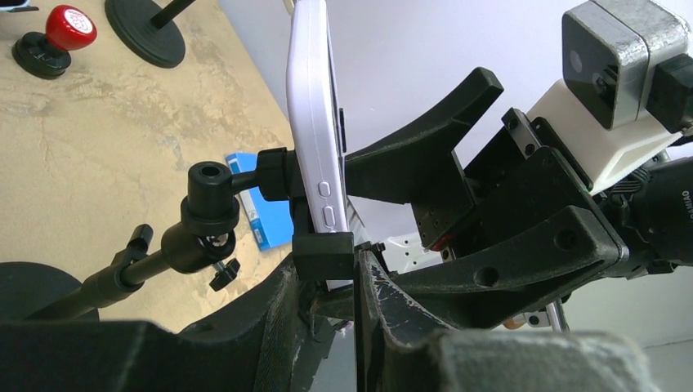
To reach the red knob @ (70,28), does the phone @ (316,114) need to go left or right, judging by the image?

left

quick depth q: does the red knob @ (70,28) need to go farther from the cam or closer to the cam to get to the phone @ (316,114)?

closer

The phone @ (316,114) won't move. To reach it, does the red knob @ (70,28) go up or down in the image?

down

